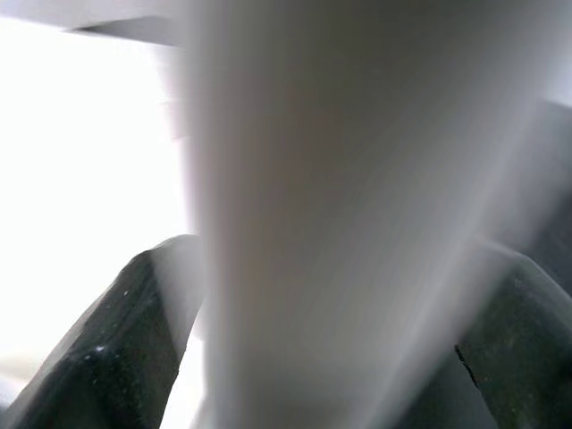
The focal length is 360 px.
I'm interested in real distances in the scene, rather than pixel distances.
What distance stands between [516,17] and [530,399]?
0.379ft

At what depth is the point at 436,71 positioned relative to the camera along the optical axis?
95 mm

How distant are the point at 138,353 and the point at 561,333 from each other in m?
0.075

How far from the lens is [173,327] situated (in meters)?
0.080

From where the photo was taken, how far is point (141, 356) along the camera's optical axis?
0.220 ft

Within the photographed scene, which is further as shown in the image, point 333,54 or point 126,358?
point 333,54

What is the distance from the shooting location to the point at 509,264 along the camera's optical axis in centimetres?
6.3

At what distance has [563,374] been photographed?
62 millimetres

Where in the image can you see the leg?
(340,180)

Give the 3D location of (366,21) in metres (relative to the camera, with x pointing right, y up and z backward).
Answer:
(0.021, 0.048, -0.092)

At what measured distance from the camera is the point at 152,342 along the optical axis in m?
0.070

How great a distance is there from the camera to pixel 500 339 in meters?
0.073

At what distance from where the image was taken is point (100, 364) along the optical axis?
0.057m

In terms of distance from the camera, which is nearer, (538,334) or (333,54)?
(538,334)

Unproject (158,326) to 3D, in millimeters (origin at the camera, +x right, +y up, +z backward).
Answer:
(-25, -23, -72)

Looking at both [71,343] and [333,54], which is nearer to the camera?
[71,343]

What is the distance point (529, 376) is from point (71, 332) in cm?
8.5
